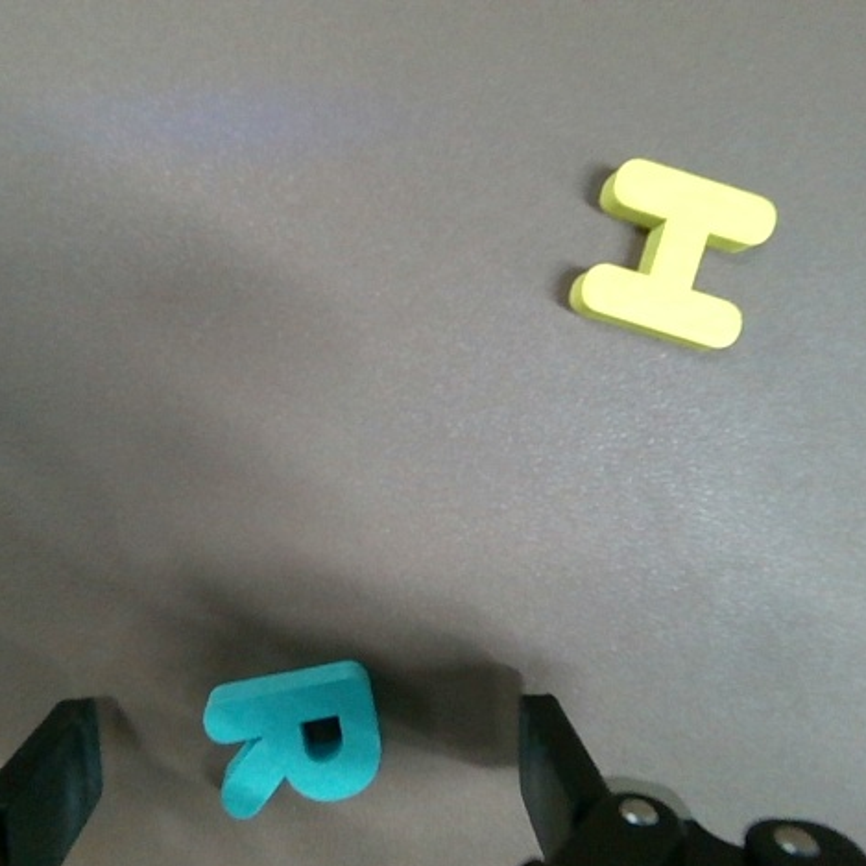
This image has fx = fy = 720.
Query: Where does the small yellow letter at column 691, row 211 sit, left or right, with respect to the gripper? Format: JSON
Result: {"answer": "right"}
